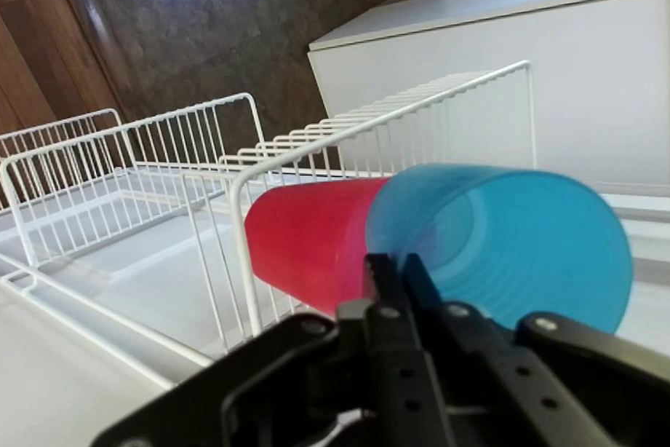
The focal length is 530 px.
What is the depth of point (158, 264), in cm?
53.4
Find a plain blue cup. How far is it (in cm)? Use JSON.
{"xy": [515, 234], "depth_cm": 19.3}
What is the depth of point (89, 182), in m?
0.91
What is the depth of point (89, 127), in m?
1.01
